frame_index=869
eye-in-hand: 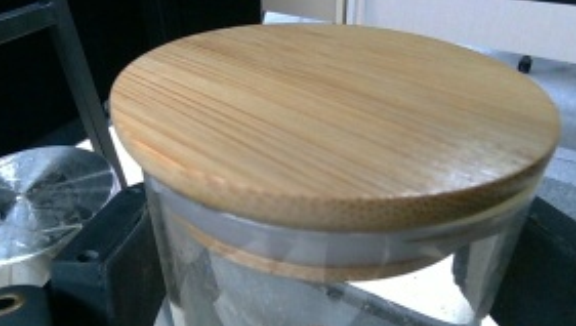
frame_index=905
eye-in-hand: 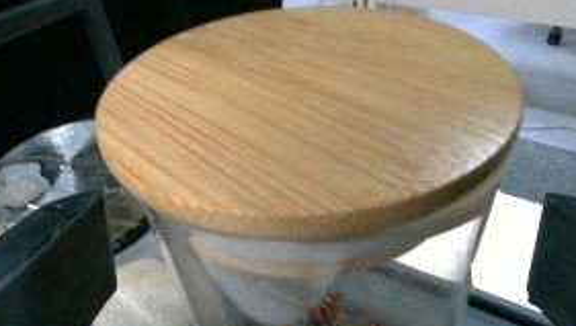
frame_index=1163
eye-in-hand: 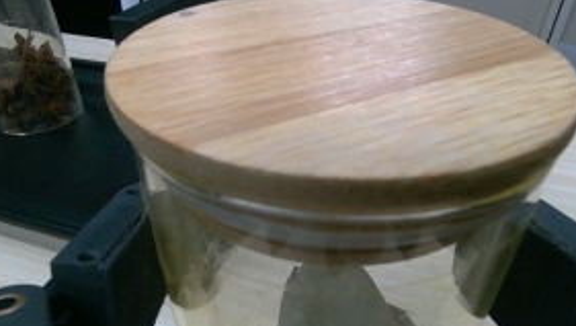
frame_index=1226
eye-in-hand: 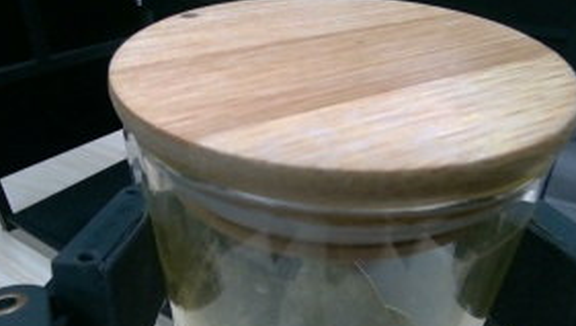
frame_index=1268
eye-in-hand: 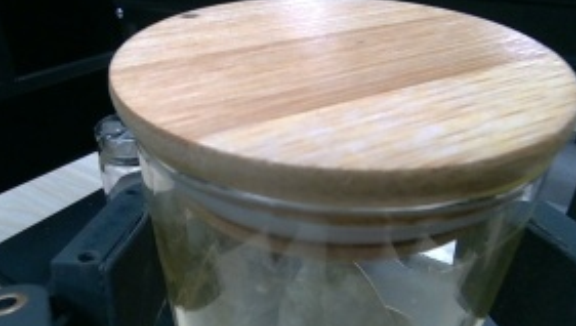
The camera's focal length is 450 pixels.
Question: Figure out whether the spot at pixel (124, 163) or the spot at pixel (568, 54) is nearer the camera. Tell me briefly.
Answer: The nearer one is the spot at pixel (568, 54).

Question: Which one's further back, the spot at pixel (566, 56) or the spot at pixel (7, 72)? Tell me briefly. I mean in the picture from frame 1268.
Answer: That's the spot at pixel (7, 72).

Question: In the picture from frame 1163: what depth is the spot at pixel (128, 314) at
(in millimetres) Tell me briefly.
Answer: I'd say 66 mm.

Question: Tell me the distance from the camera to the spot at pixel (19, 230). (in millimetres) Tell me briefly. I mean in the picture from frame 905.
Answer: About 72 mm.

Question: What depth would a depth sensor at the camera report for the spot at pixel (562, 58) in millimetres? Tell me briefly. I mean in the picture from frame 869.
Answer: Maybe 1235 mm.

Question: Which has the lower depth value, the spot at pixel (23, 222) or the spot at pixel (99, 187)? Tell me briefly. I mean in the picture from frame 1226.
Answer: I'd say the spot at pixel (23, 222).

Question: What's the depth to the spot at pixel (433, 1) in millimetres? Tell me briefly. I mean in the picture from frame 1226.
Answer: About 309 mm from the camera.

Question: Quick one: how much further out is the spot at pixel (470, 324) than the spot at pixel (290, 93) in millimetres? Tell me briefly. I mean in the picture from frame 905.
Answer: It's 134 mm deeper.

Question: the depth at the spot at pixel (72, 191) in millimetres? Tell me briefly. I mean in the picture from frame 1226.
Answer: It's about 431 mm away.

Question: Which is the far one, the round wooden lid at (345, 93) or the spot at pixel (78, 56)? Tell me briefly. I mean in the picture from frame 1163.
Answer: The more distant is the spot at pixel (78, 56).

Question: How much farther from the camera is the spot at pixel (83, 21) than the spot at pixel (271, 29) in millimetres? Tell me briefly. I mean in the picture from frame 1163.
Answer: The spot at pixel (83, 21) is 1179 mm farther back.

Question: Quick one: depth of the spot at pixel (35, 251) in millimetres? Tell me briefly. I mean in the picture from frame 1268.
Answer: Estimated at 355 mm.

